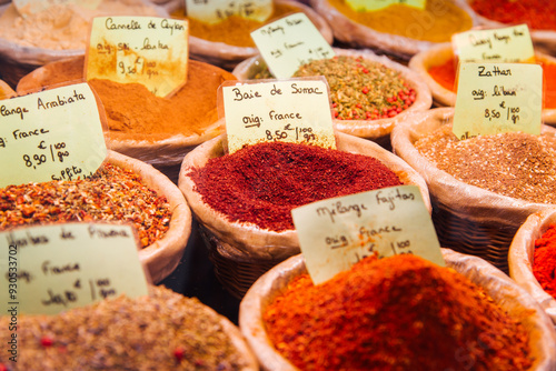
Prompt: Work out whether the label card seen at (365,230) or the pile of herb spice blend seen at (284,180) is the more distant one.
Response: The pile of herb spice blend.

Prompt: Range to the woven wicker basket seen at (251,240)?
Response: 68.8 cm.

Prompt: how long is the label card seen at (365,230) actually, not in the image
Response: 11.6 cm.

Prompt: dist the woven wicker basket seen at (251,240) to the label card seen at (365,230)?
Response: 11.0 cm.

